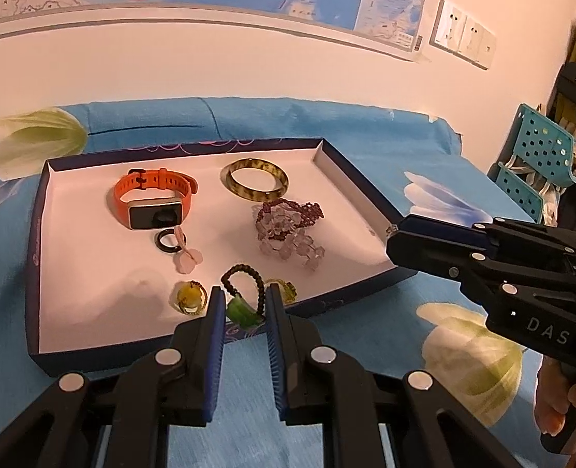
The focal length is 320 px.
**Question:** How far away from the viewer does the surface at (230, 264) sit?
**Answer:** 23.0 centimeters

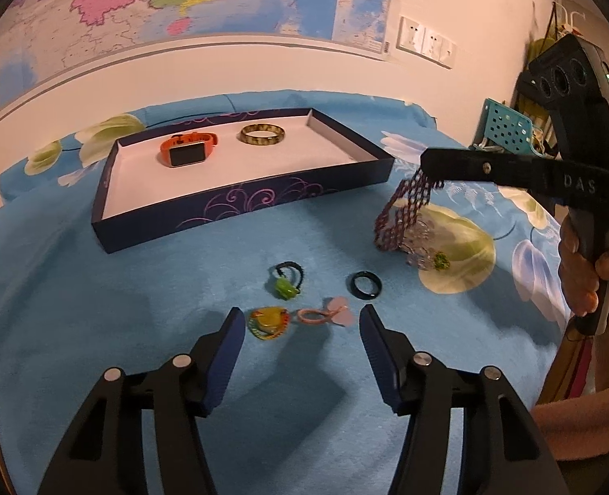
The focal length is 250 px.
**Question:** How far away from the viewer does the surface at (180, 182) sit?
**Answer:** 22.3 centimeters

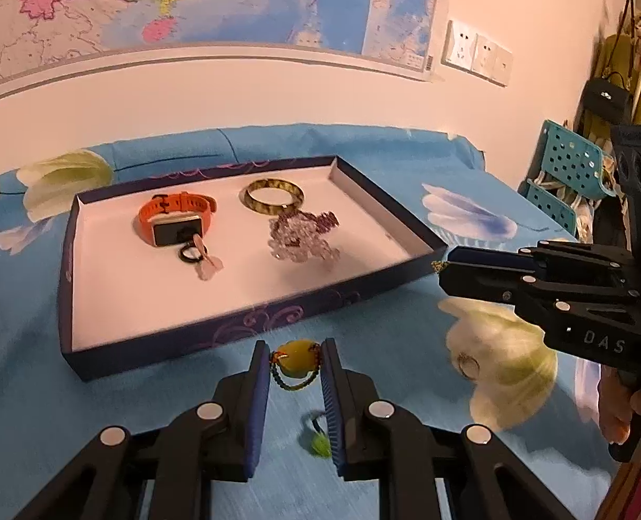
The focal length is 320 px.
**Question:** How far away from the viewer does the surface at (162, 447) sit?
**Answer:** 6.0 centimeters

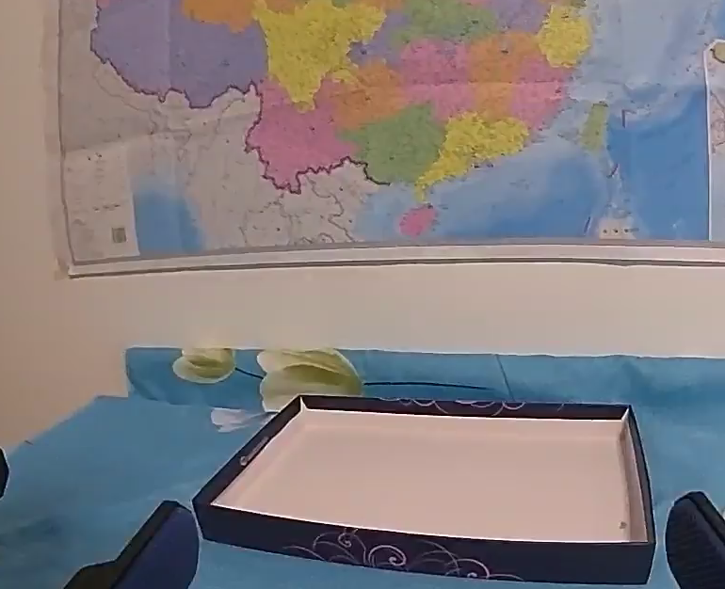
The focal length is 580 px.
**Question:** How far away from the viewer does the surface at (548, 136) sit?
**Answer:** 48.9 centimeters

